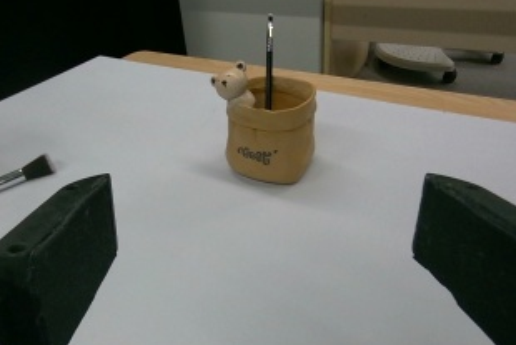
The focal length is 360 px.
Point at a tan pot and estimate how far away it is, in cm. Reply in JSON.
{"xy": [270, 134], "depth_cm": 29.8}
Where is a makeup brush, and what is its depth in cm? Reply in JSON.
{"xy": [37, 169], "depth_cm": 38.4}
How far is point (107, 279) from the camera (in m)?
0.266
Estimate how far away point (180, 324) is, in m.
0.230
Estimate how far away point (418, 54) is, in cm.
179.2
